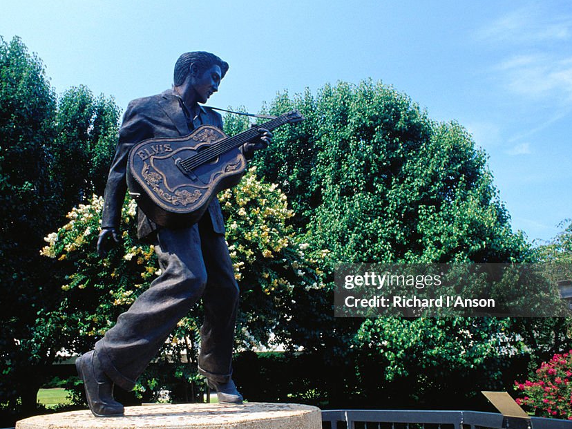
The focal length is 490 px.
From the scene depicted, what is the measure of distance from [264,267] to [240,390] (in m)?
6.55

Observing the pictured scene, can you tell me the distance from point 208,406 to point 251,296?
8.98 m

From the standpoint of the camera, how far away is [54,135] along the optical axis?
15.8 meters

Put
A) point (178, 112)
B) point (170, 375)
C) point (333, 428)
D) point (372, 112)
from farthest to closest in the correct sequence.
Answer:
point (372, 112)
point (170, 375)
point (333, 428)
point (178, 112)

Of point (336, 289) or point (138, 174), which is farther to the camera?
point (336, 289)

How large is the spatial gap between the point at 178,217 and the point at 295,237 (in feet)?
38.0

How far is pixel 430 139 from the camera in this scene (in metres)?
16.7

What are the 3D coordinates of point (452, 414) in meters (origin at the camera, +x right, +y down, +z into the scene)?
(1.67, 2.00, 5.03)

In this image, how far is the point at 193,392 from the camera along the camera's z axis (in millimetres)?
14840

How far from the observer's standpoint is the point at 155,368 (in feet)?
41.3

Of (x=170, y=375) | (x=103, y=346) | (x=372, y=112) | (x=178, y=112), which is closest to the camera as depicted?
(x=103, y=346)

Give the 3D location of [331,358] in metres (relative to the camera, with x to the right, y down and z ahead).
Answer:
(1.41, 4.44, 15.27)

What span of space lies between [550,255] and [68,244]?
23.5 metres

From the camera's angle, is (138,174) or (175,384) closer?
(138,174)

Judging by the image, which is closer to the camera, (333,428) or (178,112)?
(178,112)

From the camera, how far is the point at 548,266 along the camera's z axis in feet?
75.9

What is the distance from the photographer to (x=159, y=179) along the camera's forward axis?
365 cm

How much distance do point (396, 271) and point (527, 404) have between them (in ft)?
18.8

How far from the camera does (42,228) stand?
14.5 meters

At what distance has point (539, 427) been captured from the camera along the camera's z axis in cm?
393

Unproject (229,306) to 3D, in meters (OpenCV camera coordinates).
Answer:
(-0.49, 0.78, 4.19)

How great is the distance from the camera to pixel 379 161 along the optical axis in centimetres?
1625

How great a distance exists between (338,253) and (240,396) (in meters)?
11.1
